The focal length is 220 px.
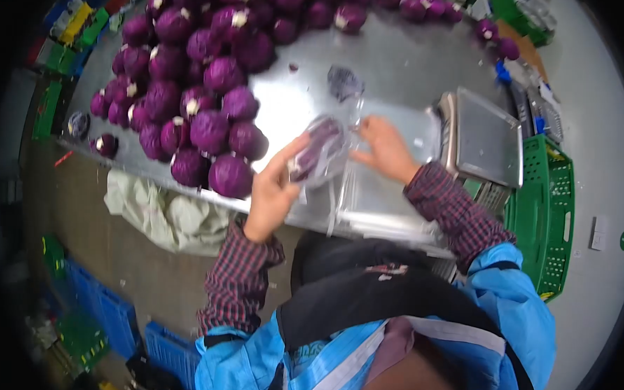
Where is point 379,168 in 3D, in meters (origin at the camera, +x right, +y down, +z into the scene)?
(0.115, -0.045, 0.357)

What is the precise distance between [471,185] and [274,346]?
0.618 metres

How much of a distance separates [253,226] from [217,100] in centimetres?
44.7

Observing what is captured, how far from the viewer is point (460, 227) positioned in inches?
10.92

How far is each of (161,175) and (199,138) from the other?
0.204m

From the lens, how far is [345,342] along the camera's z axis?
0.489 feet

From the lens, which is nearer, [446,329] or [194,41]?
[446,329]

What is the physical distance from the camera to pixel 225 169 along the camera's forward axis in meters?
0.463

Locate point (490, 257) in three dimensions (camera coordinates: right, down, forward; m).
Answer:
(0.261, 0.093, 0.226)

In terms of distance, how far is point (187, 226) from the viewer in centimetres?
88.4

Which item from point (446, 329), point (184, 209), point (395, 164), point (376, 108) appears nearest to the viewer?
point (446, 329)

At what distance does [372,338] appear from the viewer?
15.0cm

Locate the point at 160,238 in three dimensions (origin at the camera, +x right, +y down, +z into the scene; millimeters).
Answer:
(-731, 209, 838)

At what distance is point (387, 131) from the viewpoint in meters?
0.355

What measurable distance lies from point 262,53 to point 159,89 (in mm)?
308

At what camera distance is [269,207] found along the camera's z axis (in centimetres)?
28.3

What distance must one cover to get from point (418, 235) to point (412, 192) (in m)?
0.277

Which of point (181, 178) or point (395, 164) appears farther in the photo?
point (181, 178)

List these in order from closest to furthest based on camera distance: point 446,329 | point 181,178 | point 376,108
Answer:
point 446,329
point 181,178
point 376,108

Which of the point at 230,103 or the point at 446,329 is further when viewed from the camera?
the point at 230,103

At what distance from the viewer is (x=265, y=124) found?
23.09 inches

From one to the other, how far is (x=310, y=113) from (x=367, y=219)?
1.086 ft

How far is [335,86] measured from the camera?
1.745 feet
